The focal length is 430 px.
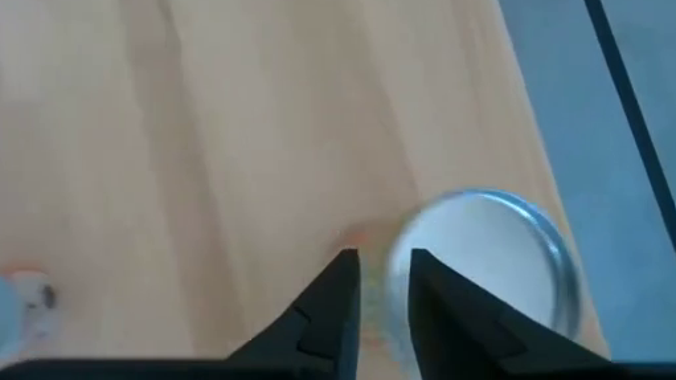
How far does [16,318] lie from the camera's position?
0.860 ft

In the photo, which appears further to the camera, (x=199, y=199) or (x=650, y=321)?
(x=650, y=321)

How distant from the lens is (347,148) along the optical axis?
0.227 m

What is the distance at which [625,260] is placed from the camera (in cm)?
139.1

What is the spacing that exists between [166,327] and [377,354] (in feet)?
0.640

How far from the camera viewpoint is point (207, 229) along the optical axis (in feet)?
1.140

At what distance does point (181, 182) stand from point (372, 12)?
20.6 centimetres

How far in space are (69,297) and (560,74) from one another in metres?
1.551

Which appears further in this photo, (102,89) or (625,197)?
(625,197)

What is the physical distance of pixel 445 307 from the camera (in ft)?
0.238

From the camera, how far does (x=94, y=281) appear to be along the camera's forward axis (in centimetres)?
32.3

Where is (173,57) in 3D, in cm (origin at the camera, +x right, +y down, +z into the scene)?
(-14.1, -11.4, 36.2)

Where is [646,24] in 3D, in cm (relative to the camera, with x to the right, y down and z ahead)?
(111.2, -59.6, 152.9)

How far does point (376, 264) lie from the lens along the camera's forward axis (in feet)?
0.729

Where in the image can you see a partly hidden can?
[482,266]

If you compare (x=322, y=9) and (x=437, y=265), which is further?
(x=322, y=9)

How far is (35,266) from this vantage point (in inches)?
12.38

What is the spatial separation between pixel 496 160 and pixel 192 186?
0.778 feet
